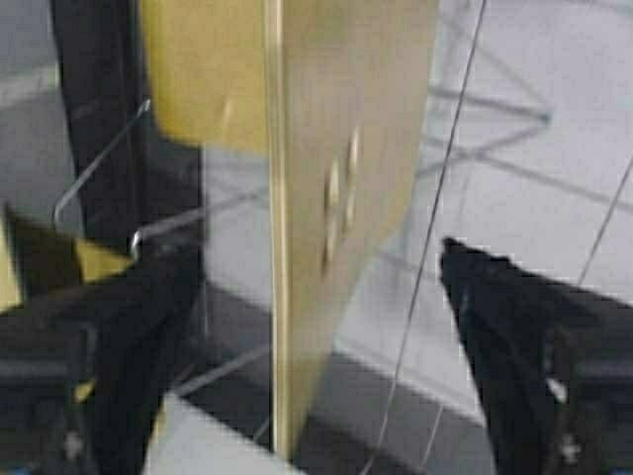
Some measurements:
The distance from the camera to the spot at pixel x=453, y=360 comes out to 1.4 metres.
The straight-line distance between the spot at pixel x=345, y=338 and the spot at pixel x=241, y=166 is 0.4 metres.
As the crow flies, the spot at pixel x=453, y=360 to the spot at pixel x=263, y=276 is 0.5 metres.
The depth of the spot at pixel x=263, y=276 is 1.5 metres.
